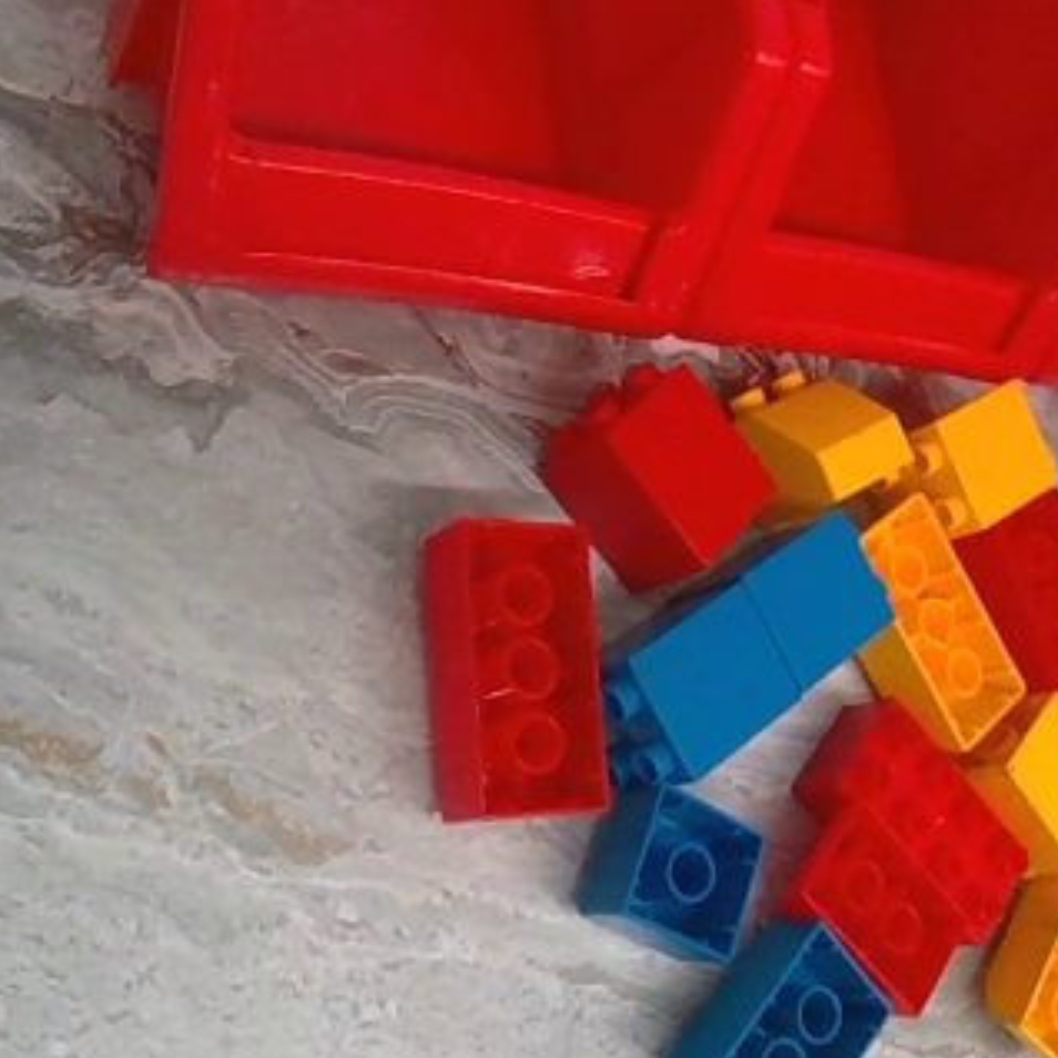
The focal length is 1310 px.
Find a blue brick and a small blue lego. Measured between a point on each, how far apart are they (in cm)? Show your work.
Blue brick: pixel (770, 1053), depth ≈ 30.8 cm
Small blue lego: pixel (816, 587), depth ≈ 31.3 cm
Gap in the image plane ≈ 11.1 cm
Depth gap = 31.3 − 30.8 = 0.5 cm
Straight-line distance = √(gap in the image plane² + depth gap²) = √(11.1² + 0.5²) = 11.1 cm
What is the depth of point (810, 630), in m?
0.310
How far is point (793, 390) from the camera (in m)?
0.346
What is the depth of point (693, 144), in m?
0.279
